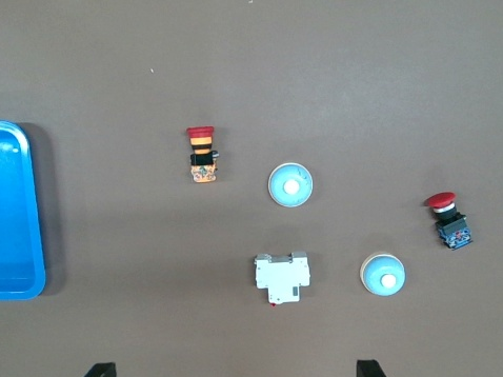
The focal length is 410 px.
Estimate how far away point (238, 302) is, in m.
0.63
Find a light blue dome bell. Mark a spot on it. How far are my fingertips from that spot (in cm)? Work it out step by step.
Where the fingertips would meet: at (236, 369), depth: about 16.4 cm
Light blue dome bell: at (383, 274), depth: about 58.2 cm
Forward = object depth - fingertip depth = 58.2 - 16.4 = 41.8 cm
Right of the fingertips: about 18.3 cm
Down from the fingertips: about 1.7 cm
Distance = sqrt(forward^2 + right^2 + down^2) = sqrt(41.8^2 + 18.3^2 + 1.7^2) = 45.7 cm
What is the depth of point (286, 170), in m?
0.57
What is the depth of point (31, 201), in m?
0.58
